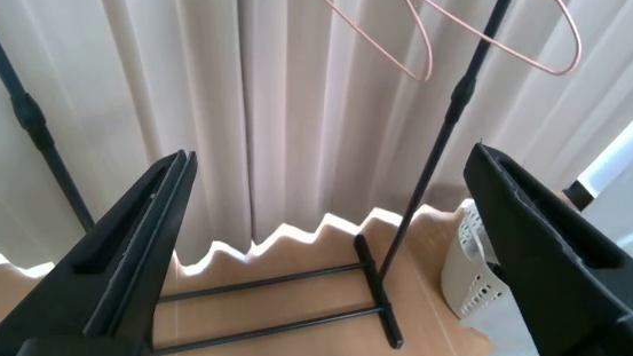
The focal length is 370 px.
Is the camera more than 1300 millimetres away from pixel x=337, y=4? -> no
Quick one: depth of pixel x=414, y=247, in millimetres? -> Maybe 1442 millimetres.
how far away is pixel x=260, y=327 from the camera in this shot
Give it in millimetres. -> Pixel x=260, y=327 sits about 1174 millimetres away.
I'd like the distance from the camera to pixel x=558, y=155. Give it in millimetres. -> 1409 millimetres, roughly.
